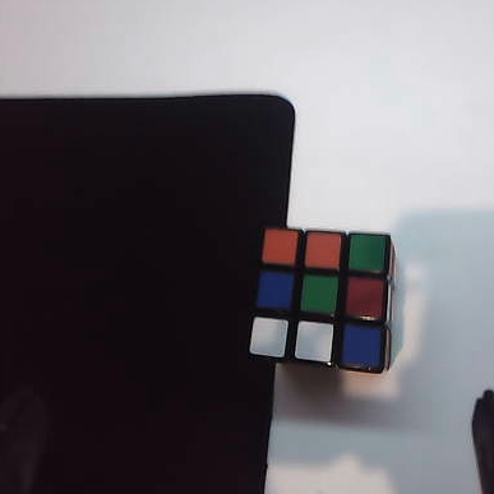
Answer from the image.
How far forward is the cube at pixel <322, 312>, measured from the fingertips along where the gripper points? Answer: Approx. 0.118 m.
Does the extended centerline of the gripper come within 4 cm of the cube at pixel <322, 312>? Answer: no
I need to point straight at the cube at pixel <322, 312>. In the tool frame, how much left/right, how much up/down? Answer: 0.009 m right; 0.091 m down.
